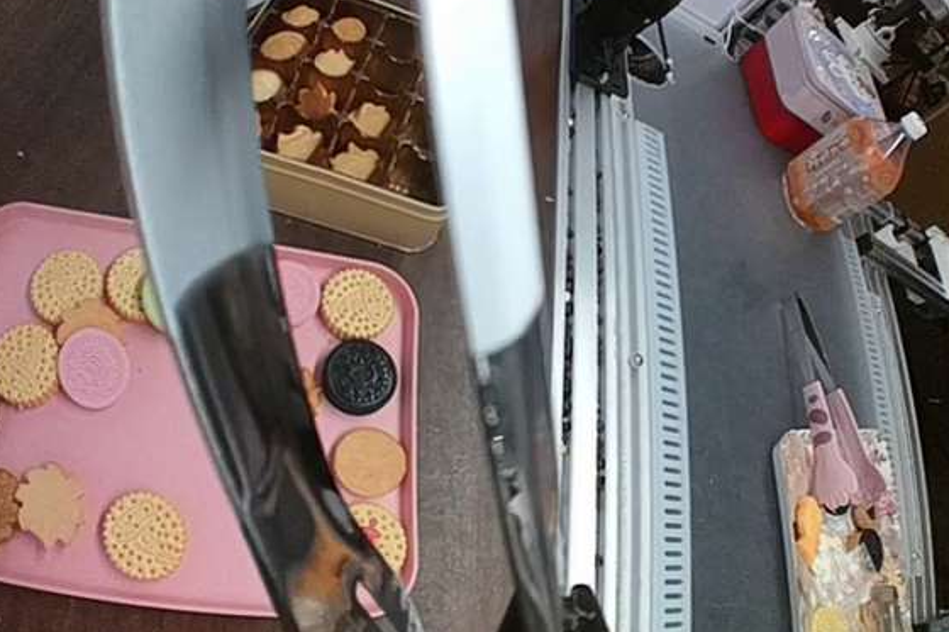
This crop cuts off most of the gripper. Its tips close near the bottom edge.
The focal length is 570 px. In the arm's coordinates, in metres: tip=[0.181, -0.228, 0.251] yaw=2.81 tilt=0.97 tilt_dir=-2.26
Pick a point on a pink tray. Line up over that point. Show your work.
Pink tray: at (143, 443)
Spot straight below the gripper: (355, 578)
Offset right in the image ≈ -0.131 m
Offset up in the image ≈ 0.056 m
Image right, in the arm's axes = (cos(yaw), sin(yaw)) = (cos(2.81), sin(2.81)) = (-0.946, 0.326)
Image up, in the arm's axes = (-sin(yaw), cos(yaw)) = (-0.326, -0.946)
Move = offset right · image right + offset up · image up = -0.131 · (-0.946, 0.326) + 0.056 · (-0.326, -0.946) = (0.106, -0.096) m
Goal = tip + move = (0.181, -0.228) + (0.106, -0.096) = (0.287, -0.324) m
Distance to move = √(0.106² + (-0.096)²) = 0.143 m
Lined up before moving (within 0.02 m)? 0.143 ≥ 0.02, so no
